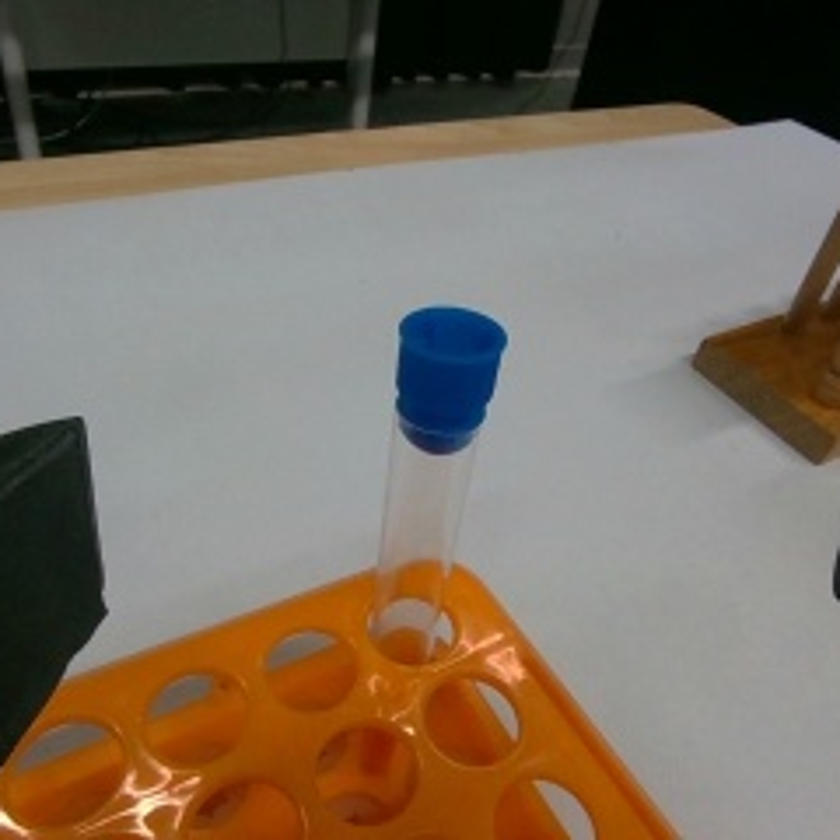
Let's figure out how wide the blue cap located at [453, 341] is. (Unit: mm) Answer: 15 millimeters.
